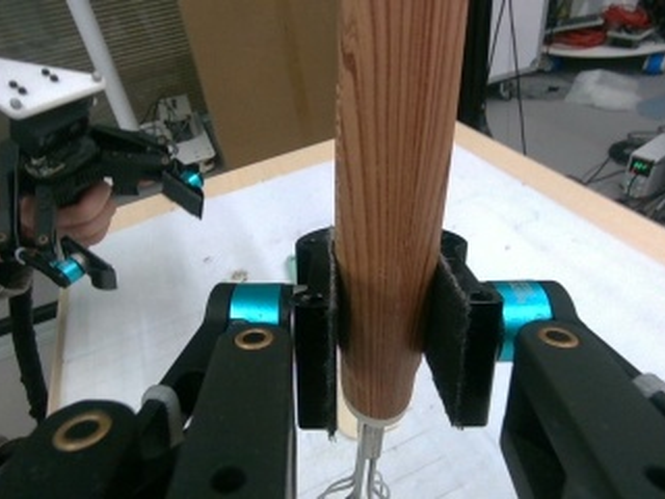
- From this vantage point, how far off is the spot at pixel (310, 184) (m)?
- 0.586 m
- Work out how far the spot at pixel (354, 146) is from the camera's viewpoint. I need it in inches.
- 3.0 in
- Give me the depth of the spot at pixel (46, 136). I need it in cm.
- 29.7 cm
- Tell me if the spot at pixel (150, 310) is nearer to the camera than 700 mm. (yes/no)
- Yes
